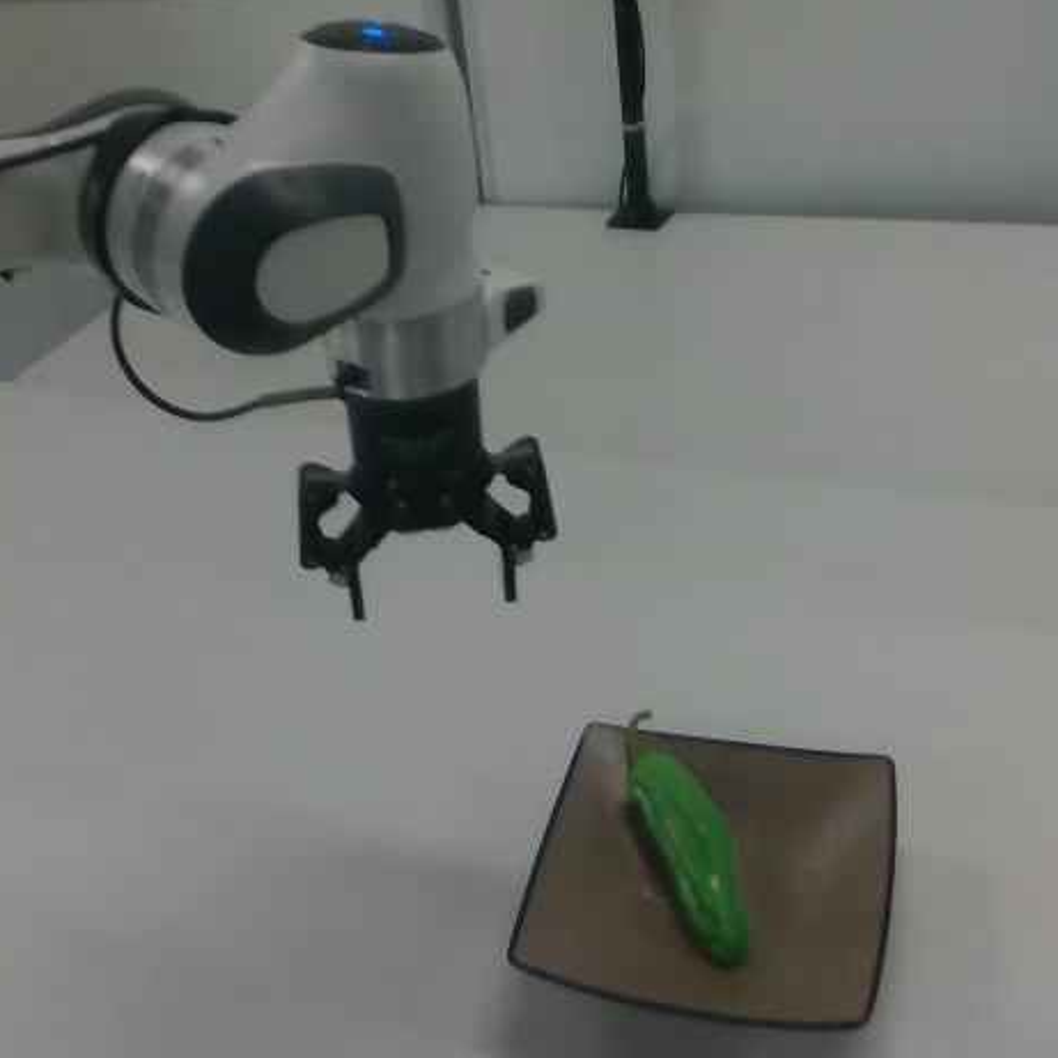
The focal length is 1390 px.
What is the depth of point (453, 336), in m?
0.710
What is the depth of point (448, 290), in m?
0.697
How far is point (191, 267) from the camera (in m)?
0.609
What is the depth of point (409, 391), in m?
0.719
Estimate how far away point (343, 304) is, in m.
0.640
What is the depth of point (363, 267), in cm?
63.9
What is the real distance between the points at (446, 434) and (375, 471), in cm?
4.7
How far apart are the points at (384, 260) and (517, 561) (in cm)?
24.9
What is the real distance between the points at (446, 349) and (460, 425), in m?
0.053
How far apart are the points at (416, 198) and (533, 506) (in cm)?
21.6
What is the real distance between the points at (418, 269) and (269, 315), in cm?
9.5
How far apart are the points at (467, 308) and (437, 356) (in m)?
0.029
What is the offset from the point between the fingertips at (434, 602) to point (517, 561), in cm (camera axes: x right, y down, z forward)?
5.0, -2.6, -2.0
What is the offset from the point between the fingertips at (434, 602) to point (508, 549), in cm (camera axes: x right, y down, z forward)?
4.4, -3.3, -3.2
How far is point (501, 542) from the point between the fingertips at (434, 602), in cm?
6.5
